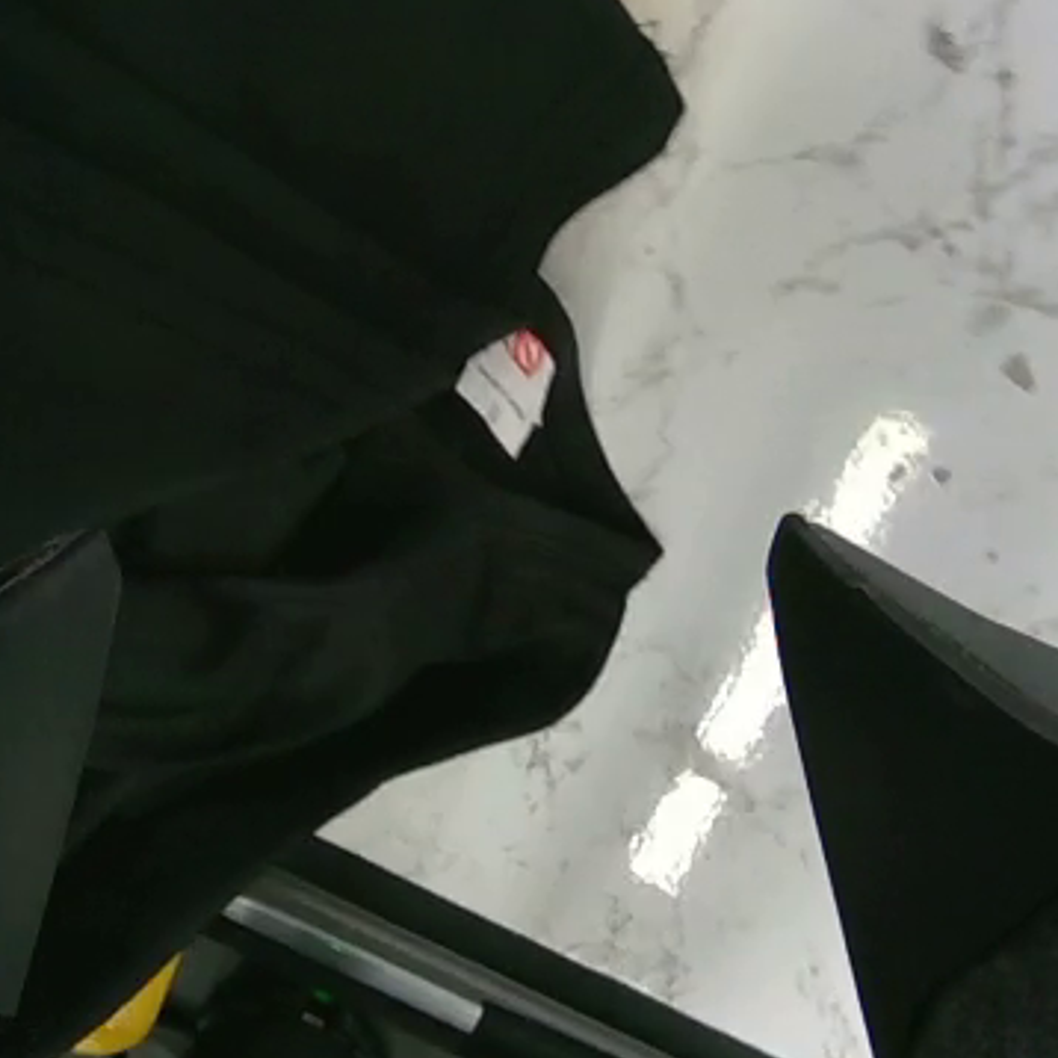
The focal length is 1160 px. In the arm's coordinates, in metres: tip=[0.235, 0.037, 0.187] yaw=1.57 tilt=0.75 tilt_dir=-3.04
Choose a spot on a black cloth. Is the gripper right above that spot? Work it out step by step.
Black cloth: at (146, 78)
Where the gripper would land: (488, 433)
Gap right in the picture ≈ -0.047 m
Gap up in the picture ≈ 0.066 m
Picture right, in the arm's axes = (cos(yaw), sin(yaw)) = (cos(1.57), sin(1.57)) = (0.001, 1.000)
Picture up, in the arm's axes = (-sin(yaw), cos(yaw)) = (-1.000, 0.001)
Move = gap right · picture right + gap up · picture up = -0.047 · (0.001, 1.000) + 0.066 · (-1.000, 0.001) = (-0.066, -0.047) m
Target = tip + move = (0.235, 0.037) + (-0.066, -0.047) = (0.169, -0.010) m
Length of the move = √((-0.066)² + (-0.047)²) = 0.081 m
Lined up (within 0.02 m)? 0.081 ≥ 0.02, so no
